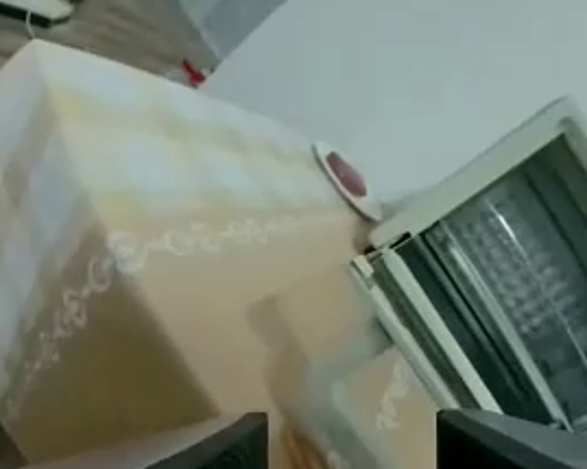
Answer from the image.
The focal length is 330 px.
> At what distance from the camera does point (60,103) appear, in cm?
Approx. 14.7 centimeters.
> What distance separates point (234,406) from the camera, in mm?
Approx. 125 millimeters.
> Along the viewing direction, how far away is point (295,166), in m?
Approx. 0.364 meters.
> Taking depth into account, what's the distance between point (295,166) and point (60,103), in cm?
Approx. 24.7 centimeters.
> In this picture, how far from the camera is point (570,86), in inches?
Approx. 19.0 inches.
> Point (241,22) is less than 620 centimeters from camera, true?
Yes.
